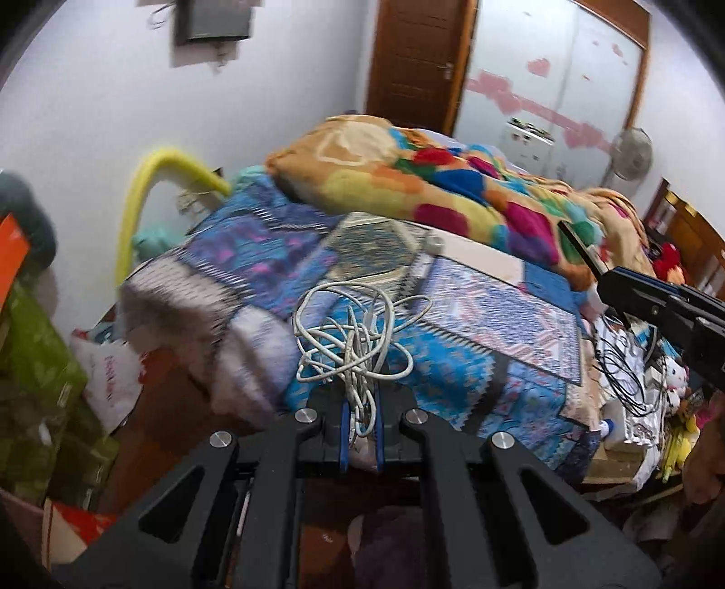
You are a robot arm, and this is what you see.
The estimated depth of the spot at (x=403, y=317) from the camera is 40.9 cm.
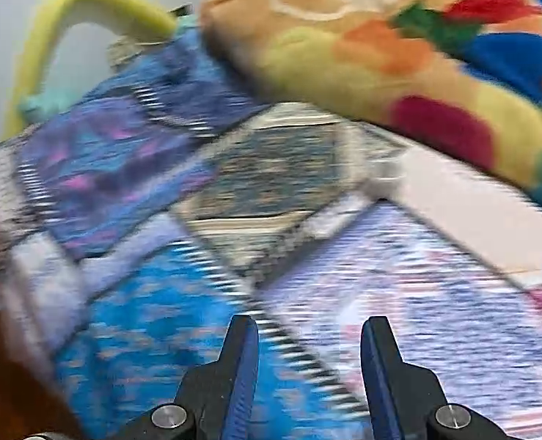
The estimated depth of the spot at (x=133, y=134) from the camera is 54.6 cm.
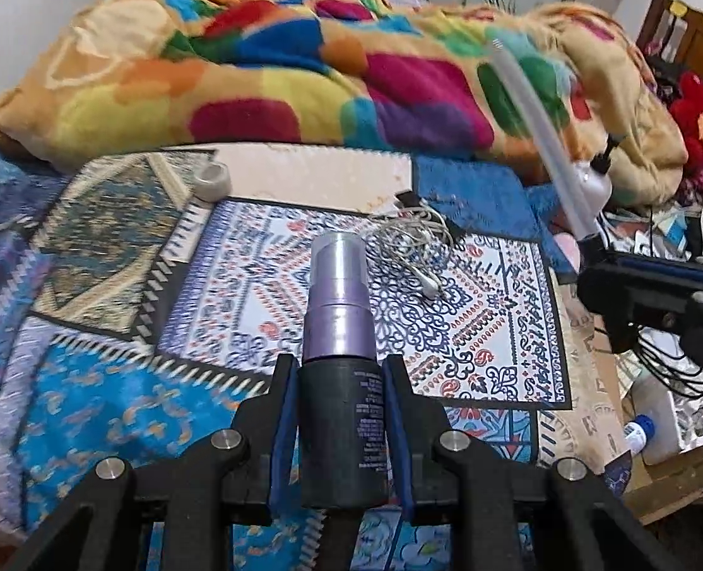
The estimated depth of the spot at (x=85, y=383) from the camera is 24.0 cm.
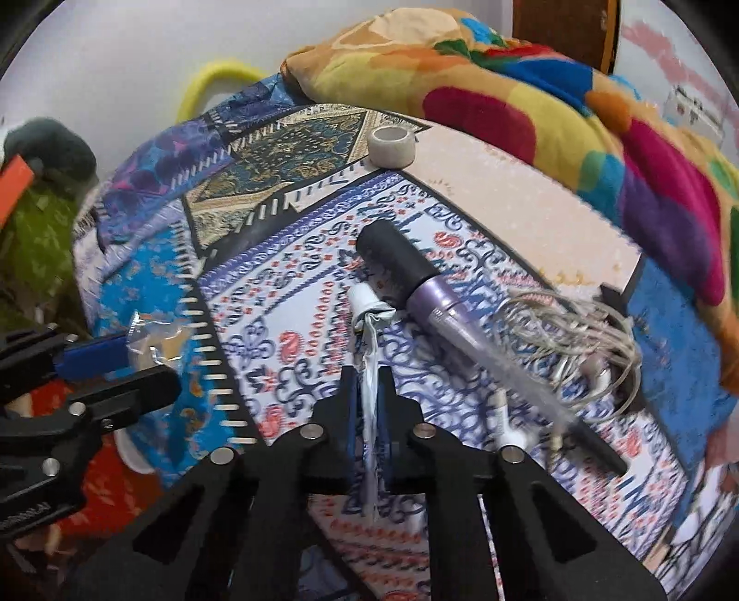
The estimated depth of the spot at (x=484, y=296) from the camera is 14.0 cm.
